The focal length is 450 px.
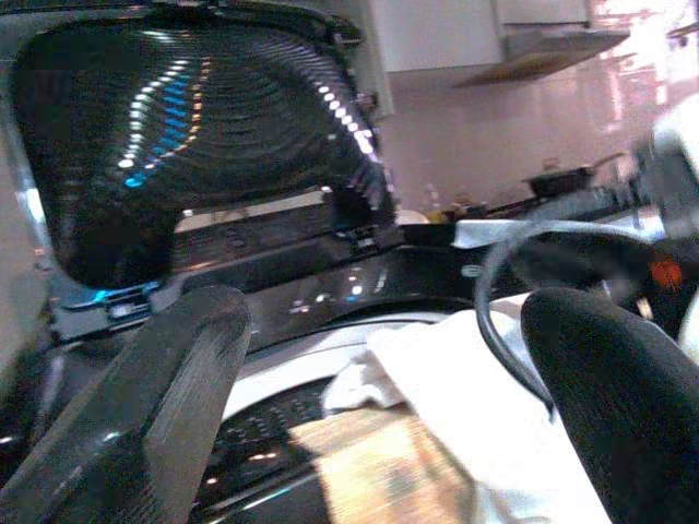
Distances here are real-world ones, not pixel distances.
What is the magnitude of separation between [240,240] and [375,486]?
447mm

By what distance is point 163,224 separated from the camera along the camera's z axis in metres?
0.493

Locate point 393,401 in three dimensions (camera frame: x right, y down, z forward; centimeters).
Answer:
(2.2, 7.6, 24.2)

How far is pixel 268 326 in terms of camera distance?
606 mm

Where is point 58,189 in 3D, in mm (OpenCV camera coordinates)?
(-308, -77, 454)

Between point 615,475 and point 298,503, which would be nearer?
point 615,475

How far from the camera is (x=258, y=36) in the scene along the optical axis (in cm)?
58.9

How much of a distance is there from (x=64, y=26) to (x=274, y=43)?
9.64 inches

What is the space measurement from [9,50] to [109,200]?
191 mm

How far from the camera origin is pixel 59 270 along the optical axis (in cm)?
45.7

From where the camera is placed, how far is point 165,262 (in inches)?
20.43

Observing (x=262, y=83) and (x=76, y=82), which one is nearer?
(x=76, y=82)

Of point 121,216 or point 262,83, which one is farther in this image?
point 262,83

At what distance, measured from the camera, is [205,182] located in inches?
19.96

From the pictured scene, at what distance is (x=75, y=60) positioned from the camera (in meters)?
0.479

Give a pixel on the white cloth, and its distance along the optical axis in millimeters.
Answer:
[459,383], 232 millimeters

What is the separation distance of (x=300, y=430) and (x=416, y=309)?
1.358ft

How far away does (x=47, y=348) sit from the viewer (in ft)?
1.382
